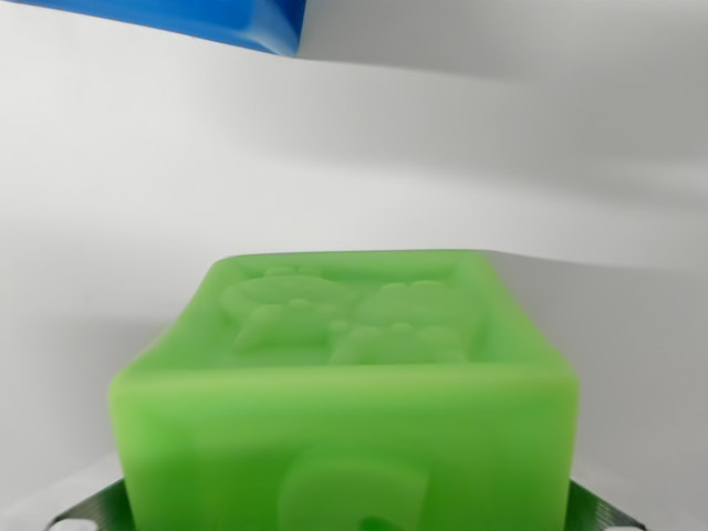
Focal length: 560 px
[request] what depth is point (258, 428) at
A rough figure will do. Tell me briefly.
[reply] Roughly 3in.
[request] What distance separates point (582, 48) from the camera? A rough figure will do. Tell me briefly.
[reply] About 4in from the camera.
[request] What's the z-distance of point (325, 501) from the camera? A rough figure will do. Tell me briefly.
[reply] About 3in.
